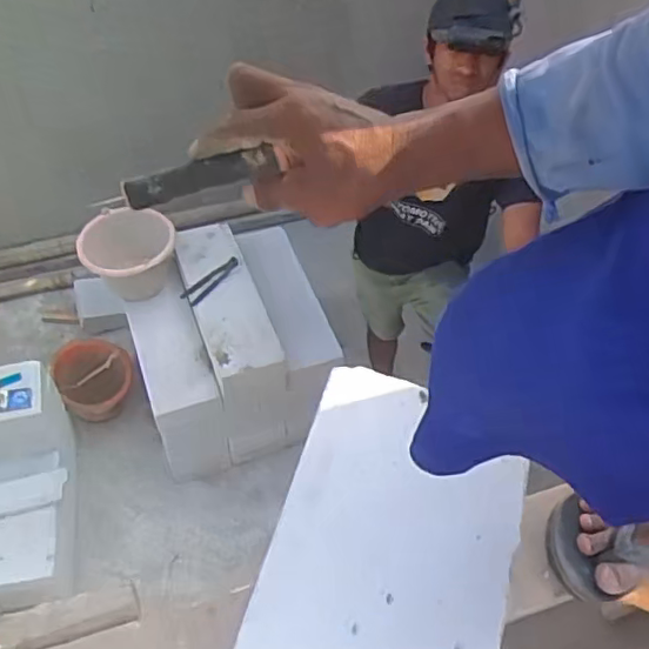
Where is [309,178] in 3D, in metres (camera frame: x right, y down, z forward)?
(-0.009, -0.085, 0.395)

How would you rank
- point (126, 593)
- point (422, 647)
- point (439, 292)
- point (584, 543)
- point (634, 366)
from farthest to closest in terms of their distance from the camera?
1. point (439, 292)
2. point (584, 543)
3. point (126, 593)
4. point (422, 647)
5. point (634, 366)

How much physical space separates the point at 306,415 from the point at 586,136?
1.717 meters

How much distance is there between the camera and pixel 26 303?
2.155 metres

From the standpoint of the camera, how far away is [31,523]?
1.752 metres

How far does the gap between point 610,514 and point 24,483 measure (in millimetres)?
1640

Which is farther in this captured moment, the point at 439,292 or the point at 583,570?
the point at 439,292

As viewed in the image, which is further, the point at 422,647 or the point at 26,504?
the point at 26,504

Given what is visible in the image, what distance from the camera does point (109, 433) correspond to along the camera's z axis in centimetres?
205.0

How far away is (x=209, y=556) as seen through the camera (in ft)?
6.431

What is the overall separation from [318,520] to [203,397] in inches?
50.08

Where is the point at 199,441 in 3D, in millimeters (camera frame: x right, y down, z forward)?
(-369, 345, 2004)

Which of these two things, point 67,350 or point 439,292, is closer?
point 439,292

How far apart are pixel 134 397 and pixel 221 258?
58.0cm

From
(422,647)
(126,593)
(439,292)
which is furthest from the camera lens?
(439,292)

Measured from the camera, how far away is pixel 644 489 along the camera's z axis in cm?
45.8

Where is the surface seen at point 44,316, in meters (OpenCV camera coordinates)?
(-0.876, -0.024, 2.124)

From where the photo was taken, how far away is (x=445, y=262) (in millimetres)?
1664

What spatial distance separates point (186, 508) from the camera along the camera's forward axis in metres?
1.986

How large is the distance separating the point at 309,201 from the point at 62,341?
1.904 m

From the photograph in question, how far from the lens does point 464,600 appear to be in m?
0.520

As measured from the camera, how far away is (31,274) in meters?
2.209

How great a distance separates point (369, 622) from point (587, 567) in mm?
243
